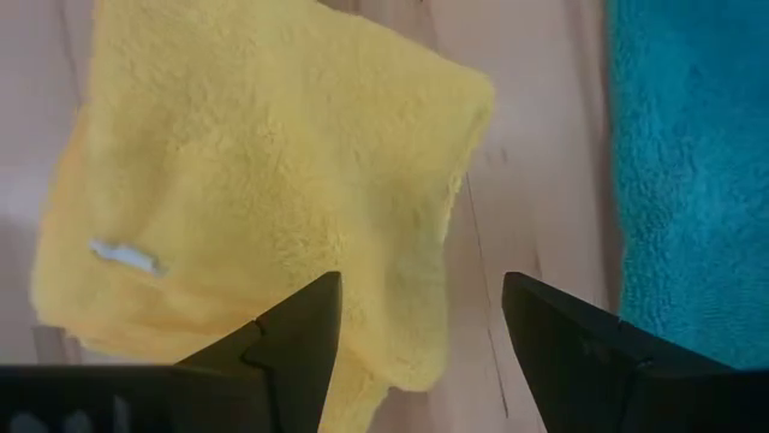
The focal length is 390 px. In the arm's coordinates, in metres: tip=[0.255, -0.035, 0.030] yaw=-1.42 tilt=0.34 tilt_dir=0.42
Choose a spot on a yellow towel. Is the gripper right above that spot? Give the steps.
Yellow towel: pixel (276, 136)
Spot straight below the gripper: (423, 267)
Offset right in the image ≈ -0.054 m
Offset up in the image ≈ 0.047 m
Image right, in the arm's axes = (cos(yaw), sin(yaw)) = (cos(-1.42), sin(-1.42)) = (0.150, -0.989)
Image up, in the arm's axes = (-sin(yaw), cos(yaw)) = (0.989, 0.150)
Move = offset right × image right + offset up × image up = -0.054 × (0.150, -0.989) + 0.047 × (0.989, 0.150) = (0.038, 0.060) m
Target = tip + move = (0.255, -0.035) + (0.038, 0.060) = (0.293, 0.025) m
Distance to move = √(0.038² + 0.060²) = 0.071 m
Lined up (within 0.02 m)? 0.071 ≥ 0.02, so no
